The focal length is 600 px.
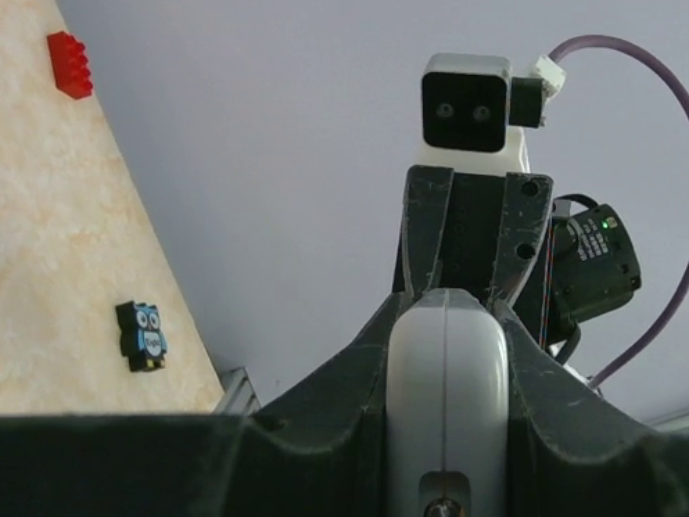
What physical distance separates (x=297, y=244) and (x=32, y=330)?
36.5cm

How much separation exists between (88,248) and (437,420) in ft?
2.03

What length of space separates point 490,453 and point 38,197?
0.59 m

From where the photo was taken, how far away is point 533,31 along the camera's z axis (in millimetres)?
726

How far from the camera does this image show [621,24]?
710 mm

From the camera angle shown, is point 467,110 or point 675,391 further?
point 675,391

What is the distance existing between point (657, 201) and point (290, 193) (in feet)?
1.64

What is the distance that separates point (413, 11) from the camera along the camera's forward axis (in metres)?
0.74

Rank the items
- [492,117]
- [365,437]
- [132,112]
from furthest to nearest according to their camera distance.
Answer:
[132,112], [492,117], [365,437]

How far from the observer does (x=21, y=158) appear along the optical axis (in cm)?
58.3

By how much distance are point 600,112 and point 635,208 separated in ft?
0.47

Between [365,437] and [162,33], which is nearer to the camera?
[365,437]

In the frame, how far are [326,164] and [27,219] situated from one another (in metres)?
0.35

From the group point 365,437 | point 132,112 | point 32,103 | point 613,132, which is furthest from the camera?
point 132,112

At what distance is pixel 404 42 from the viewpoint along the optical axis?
748 mm

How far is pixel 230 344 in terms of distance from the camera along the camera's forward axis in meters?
0.89

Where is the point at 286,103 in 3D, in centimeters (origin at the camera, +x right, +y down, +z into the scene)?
(-7.2, -20.0, 78.6)

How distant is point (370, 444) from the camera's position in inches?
3.16

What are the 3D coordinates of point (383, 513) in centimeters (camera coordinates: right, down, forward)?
(0.5, 3.4, 8.0)

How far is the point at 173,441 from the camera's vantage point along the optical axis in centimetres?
3.7

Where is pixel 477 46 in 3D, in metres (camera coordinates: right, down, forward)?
(0.169, -0.271, 0.739)

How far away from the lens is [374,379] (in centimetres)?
9.7

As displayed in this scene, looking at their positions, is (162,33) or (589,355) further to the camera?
(589,355)
